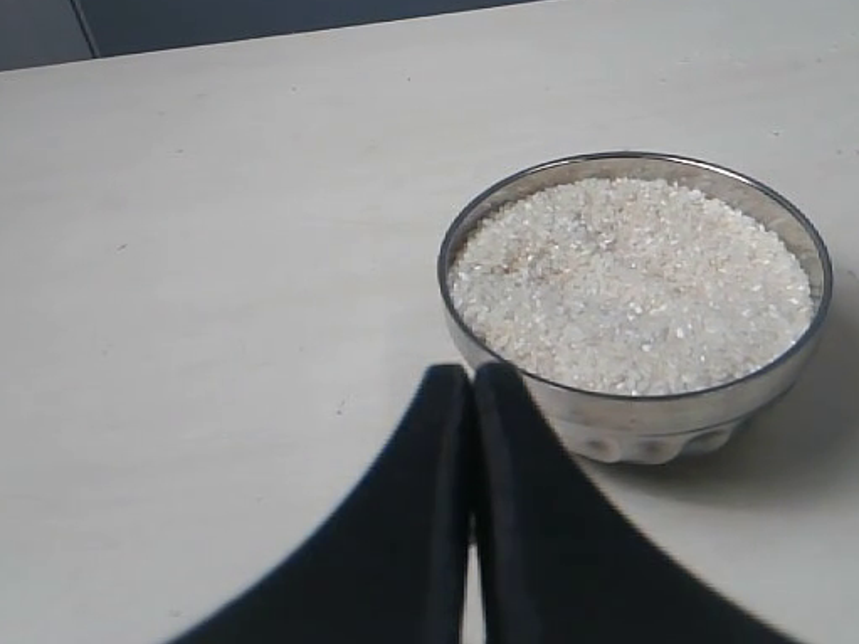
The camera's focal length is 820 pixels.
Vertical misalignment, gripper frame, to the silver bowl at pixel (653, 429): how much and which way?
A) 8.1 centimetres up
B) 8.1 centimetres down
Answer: B
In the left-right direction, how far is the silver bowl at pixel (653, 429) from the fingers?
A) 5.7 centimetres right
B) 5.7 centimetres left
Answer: A
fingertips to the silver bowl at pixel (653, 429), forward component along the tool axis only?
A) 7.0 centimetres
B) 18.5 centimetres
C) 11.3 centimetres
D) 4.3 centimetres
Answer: C
